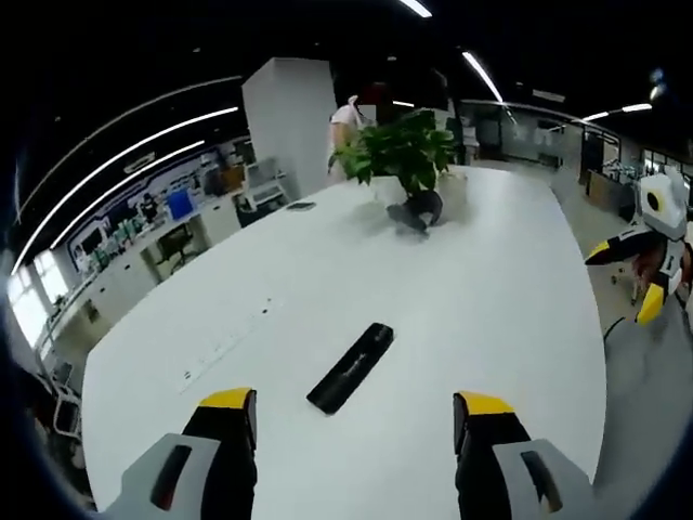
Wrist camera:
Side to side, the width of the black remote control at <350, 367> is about 4 cm.
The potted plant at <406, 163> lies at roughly 55 cm from the camera.
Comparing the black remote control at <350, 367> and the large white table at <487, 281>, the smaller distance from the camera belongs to the black remote control.
